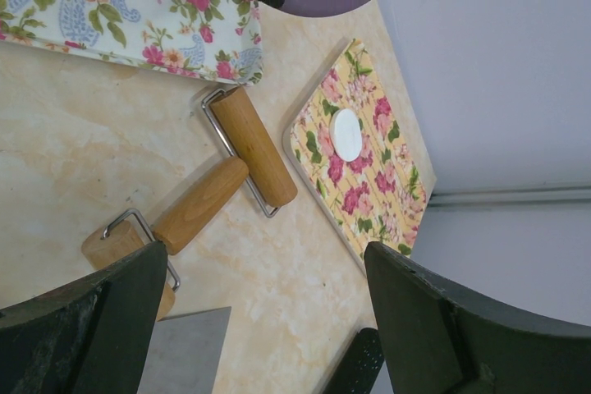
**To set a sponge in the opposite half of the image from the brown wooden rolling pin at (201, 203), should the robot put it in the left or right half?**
Right

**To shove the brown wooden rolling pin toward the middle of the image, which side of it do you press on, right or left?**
Left

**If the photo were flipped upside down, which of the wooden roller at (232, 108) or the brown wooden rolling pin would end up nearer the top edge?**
The brown wooden rolling pin

